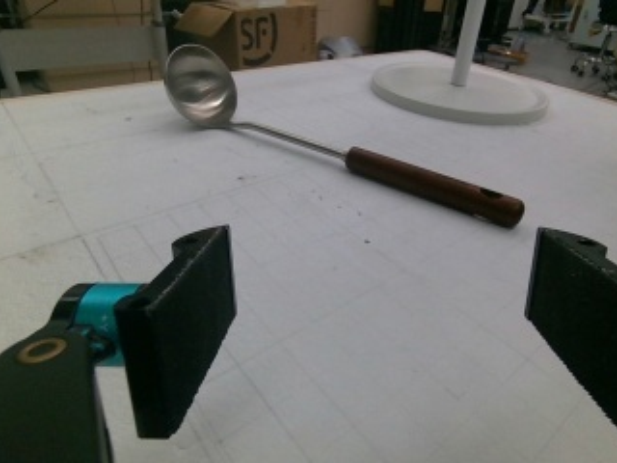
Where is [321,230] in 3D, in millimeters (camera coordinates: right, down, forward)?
(8, -1, 249)

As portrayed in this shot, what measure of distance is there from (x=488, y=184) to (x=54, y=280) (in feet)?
0.921

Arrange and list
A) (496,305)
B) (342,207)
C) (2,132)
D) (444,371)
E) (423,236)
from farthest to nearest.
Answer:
1. (2,132)
2. (342,207)
3. (423,236)
4. (496,305)
5. (444,371)

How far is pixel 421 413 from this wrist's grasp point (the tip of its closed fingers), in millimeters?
77

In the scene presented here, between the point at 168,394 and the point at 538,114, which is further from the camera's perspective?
the point at 538,114

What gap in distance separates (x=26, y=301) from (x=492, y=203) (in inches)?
9.99

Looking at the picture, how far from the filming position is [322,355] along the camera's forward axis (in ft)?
0.572

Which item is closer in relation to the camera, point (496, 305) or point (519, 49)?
point (496, 305)

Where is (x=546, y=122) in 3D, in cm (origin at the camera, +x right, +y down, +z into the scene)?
(25.4, -11.7, 42.7)

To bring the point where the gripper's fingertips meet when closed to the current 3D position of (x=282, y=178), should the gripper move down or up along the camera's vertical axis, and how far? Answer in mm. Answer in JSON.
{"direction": "up", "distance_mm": 45}

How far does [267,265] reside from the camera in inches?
8.74

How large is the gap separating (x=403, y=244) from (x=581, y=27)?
4.515 meters

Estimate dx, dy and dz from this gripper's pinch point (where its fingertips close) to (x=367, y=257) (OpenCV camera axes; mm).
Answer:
(14, 7, 117)

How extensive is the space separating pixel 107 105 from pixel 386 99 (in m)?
0.281

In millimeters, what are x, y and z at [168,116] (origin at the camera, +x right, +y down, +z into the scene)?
(-126, -105, 392)

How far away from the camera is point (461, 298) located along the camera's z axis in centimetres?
20.4

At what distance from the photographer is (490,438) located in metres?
0.145

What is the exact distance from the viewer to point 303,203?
10.80 inches

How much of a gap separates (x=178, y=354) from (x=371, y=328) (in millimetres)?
124

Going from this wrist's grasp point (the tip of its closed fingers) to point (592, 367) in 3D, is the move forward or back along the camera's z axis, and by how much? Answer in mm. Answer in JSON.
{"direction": "back", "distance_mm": 35}

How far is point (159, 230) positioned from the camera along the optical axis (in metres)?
0.244

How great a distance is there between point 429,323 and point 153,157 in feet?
0.775

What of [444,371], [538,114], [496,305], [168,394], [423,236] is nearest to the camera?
[168,394]

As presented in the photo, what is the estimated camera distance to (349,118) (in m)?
0.407

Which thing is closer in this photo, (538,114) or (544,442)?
(544,442)

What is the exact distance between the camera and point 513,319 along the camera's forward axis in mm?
193

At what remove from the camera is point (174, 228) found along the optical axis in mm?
246
